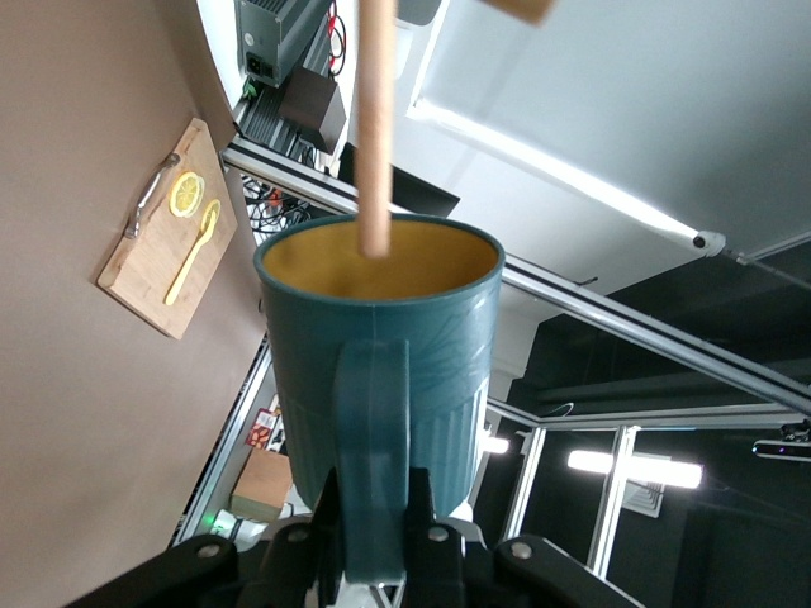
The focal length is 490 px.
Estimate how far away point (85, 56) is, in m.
0.39
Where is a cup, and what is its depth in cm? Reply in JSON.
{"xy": [382, 342], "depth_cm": 12.9}
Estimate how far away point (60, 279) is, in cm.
47.6
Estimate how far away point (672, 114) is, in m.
2.67
